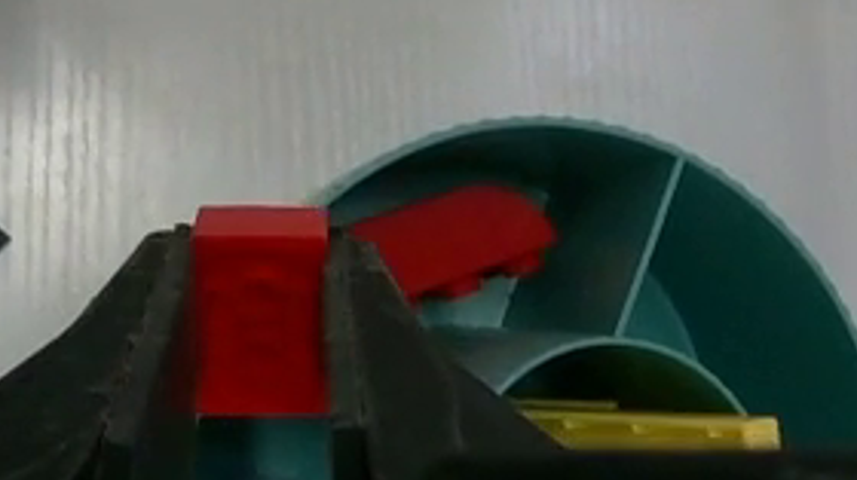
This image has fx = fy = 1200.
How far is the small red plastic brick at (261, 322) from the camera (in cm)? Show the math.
True size ≈ 2.4 cm
Edges: (261, 209), (261, 414)
Size in the image = 414 - 209 = 205 px
Depth = focal length × true size / size in the image = 1200 × 2.4 / 205 = 14.0 cm
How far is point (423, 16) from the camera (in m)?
0.34
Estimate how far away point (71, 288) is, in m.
0.31
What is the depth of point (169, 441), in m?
0.10
